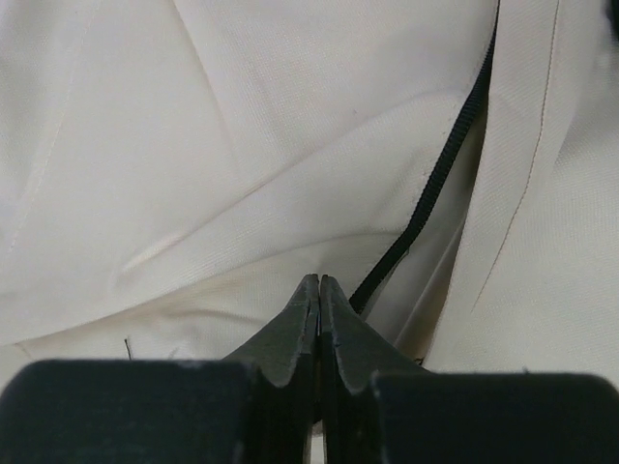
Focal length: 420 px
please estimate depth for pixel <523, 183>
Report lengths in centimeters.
13.7

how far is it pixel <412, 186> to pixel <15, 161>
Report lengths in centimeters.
17.5

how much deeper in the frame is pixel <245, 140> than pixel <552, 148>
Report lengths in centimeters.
3.2

